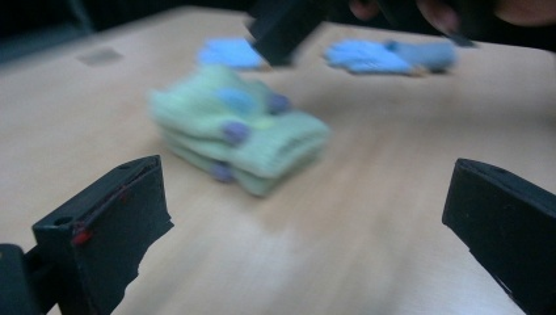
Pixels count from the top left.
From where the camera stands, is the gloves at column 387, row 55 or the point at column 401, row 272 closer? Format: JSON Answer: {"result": "point at column 401, row 272"}
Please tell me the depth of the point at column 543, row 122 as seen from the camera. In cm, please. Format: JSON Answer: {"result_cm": 22.3}
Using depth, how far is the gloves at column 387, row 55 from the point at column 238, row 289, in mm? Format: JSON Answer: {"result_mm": 273}
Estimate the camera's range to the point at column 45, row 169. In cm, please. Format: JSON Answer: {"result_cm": 20.4}
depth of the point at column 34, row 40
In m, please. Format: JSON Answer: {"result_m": 1.346}
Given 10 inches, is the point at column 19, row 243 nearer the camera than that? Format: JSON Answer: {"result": true}
